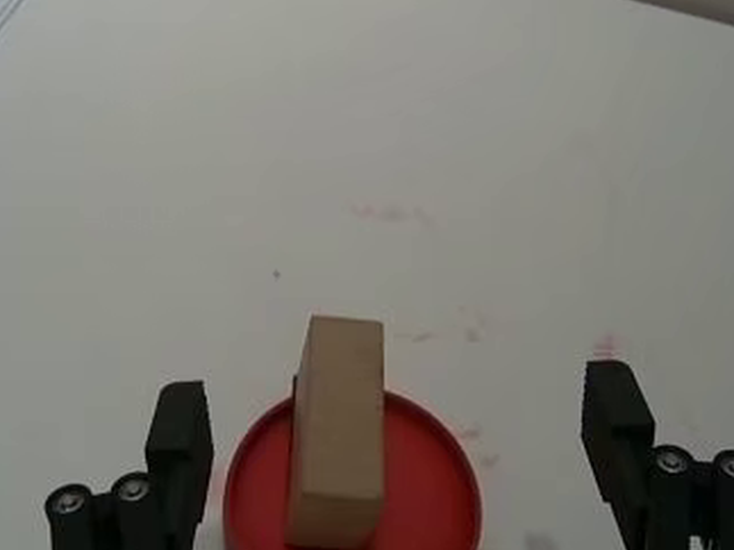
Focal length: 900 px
the stamp long side (mm): 55
distance from camera to the stamp (mm): 211
depth to the worktop (mm): 318
required jaw opening for the stamp (mm): 21
